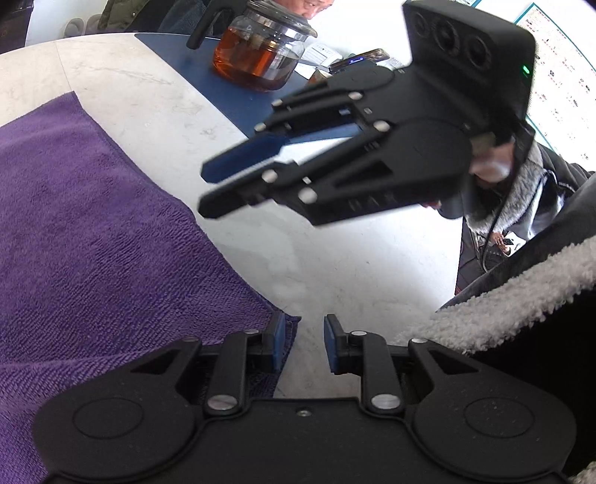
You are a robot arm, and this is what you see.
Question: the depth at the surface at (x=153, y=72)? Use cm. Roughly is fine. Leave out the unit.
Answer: 24

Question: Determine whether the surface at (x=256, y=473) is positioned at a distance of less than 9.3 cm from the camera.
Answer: Yes

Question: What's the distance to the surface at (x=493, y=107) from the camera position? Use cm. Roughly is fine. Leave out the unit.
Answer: 10

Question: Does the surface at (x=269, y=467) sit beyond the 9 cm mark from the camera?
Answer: No

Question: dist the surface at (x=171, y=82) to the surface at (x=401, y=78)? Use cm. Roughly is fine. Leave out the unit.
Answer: 25

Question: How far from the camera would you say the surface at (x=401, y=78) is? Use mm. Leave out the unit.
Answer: 148

